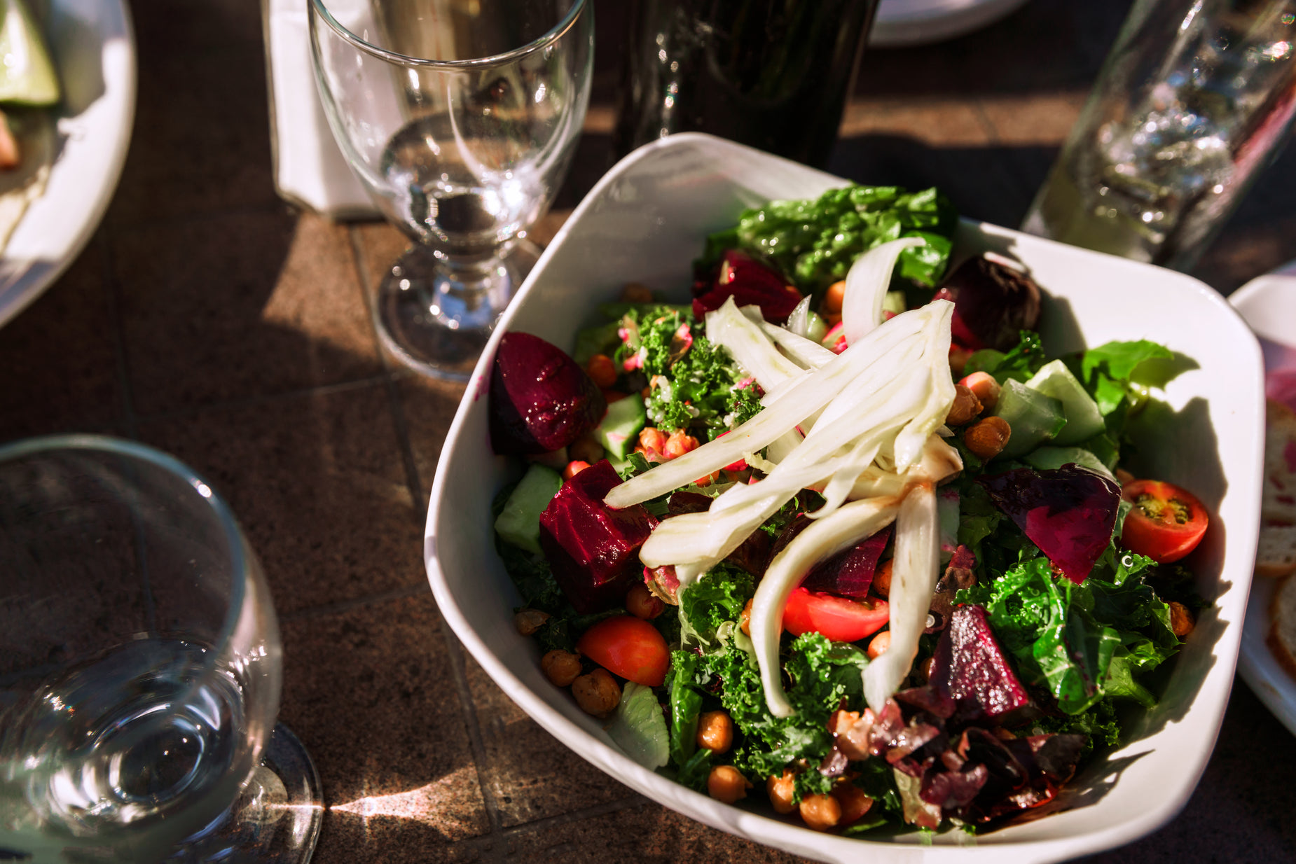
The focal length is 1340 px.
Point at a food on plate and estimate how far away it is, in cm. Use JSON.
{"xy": [849, 524], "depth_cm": 34.7}
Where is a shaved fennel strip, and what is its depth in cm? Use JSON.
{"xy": [773, 414], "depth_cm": 36.5}
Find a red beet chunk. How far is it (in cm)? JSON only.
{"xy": [593, 540], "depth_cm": 36.0}
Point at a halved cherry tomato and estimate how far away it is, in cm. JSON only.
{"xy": [833, 615], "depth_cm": 35.3}
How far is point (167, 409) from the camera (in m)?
0.465
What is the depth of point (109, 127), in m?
0.486
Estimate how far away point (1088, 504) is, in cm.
35.6
